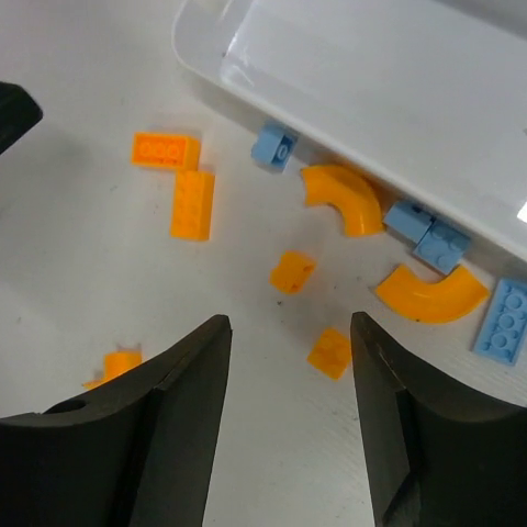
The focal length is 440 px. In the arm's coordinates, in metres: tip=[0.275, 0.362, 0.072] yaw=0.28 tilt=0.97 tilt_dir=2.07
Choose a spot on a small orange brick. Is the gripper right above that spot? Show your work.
Small orange brick: at (294, 269)
Spot straight below the gripper: (325, 316)
Offset right in the image ≈ -0.012 m
Offset up in the image ≈ 0.020 m
Image right, in the arm's axes = (cos(yaw), sin(yaw)) = (cos(0.28), sin(0.28)) = (0.961, 0.276)
Image up, in the arm's axes = (-sin(yaw), cos(yaw)) = (-0.276, 0.961)
Move = offset right · image right + offset up · image up = -0.012 · (0.961, 0.276) + 0.020 · (-0.276, 0.961) = (-0.017, 0.016) m
Goal = tip + move = (0.275, 0.362) + (-0.017, 0.016) = (0.258, 0.378) m
Length of the move = √((-0.017)² + 0.016²) = 0.023 m
Lined up (within 0.02 m)? 0.023 ≥ 0.02, so no
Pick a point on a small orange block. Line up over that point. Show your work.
Small orange block: at (331, 356)
Spot straight below the gripper: (325, 316)
Offset right in the image ≈ 0.004 m
Offset up in the image ≈ -0.017 m
Image right, in the arm's axes = (cos(yaw), sin(yaw)) = (cos(0.28), sin(0.28)) = (0.961, 0.276)
Image up, in the arm's axes = (-sin(yaw), cos(yaw)) = (-0.276, 0.961)
Move = offset right · image right + offset up · image up = 0.004 · (0.961, 0.276) + (-0.017) · (-0.276, 0.961) = (0.009, -0.015) m
Goal = tip + move = (0.275, 0.362) + (0.009, -0.015) = (0.284, 0.347) m
Length of the move = √(0.009² + (-0.015)²) = 0.017 m
Lined up to begin with (within 0.02 m)? 0.017 < 0.02, so yes
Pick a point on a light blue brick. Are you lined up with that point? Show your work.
Light blue brick: at (512, 312)
Spot straight below the gripper: (325, 316)
Offset right in the image ≈ 0.074 m
Offset up in the image ≈ 0.002 m
Image right, in the arm's axes = (cos(yaw), sin(yaw)) = (cos(0.28), sin(0.28)) = (0.961, 0.276)
Image up, in the arm's axes = (-sin(yaw), cos(yaw)) = (-0.276, 0.961)
Move = offset right · image right + offset up · image up = 0.074 · (0.961, 0.276) + 0.002 · (-0.276, 0.961) = (0.071, 0.022) m
Goal = tip + move = (0.275, 0.362) + (0.071, 0.022) = (0.346, 0.384) m
Length of the move = √(0.071² + 0.022²) = 0.074 m
Lined up (within 0.02 m)? 0.074 ≥ 0.02, so no
